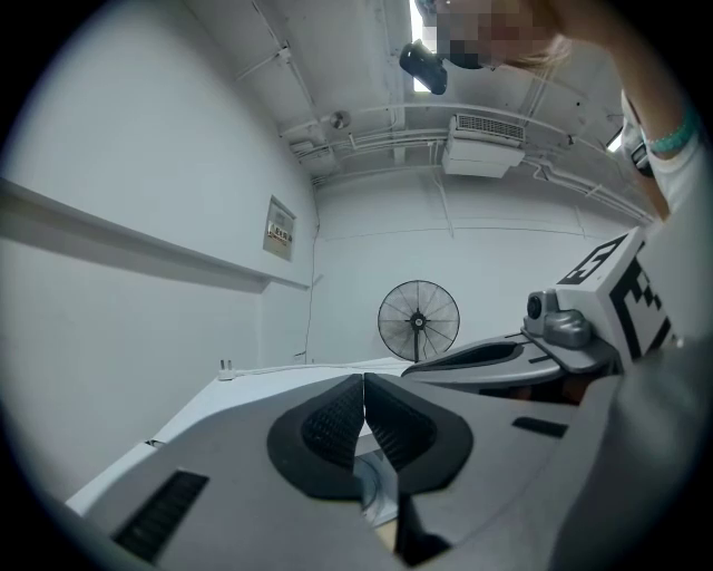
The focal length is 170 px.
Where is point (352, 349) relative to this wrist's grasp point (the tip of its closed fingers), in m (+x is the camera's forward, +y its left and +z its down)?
(1.743, 0.081, 0.633)

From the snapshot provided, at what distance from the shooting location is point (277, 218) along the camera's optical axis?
1.510 metres

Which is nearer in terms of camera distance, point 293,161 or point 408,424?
point 408,424

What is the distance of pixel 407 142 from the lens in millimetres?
1609

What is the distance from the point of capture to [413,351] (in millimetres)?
1543

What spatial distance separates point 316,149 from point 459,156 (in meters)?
1.687

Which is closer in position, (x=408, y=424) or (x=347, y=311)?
(x=408, y=424)

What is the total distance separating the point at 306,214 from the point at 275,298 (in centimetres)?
116.9

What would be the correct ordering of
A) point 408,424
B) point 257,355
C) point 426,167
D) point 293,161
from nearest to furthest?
point 408,424, point 257,355, point 293,161, point 426,167

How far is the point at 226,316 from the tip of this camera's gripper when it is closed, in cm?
136.1

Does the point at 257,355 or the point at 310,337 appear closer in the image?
the point at 257,355

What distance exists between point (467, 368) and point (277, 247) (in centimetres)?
171.5

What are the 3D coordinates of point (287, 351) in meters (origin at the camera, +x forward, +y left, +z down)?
(1.599, 0.731, 0.643)

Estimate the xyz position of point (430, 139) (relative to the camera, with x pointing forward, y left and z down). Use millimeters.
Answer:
(1527, -856, -1793)

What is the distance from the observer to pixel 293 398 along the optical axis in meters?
0.070

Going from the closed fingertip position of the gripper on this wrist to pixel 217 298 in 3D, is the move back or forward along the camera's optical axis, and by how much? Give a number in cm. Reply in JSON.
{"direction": "forward", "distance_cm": 86.6}

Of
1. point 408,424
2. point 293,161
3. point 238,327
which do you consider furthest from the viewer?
point 293,161

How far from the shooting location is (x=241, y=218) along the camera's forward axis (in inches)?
40.83

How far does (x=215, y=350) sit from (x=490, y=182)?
3.567 metres

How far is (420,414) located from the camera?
0.198 feet

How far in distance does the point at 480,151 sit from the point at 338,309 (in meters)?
2.505

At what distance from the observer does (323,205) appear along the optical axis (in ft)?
7.358

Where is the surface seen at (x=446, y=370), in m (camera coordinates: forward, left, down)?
(0.099, -0.059, 0.055)

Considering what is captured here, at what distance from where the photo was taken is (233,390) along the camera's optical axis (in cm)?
22.3

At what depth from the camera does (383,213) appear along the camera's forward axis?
204.7 cm

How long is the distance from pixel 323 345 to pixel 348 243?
128.3 centimetres

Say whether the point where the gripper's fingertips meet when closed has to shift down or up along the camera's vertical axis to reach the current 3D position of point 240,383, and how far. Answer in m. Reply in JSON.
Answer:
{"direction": "down", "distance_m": 0.124}
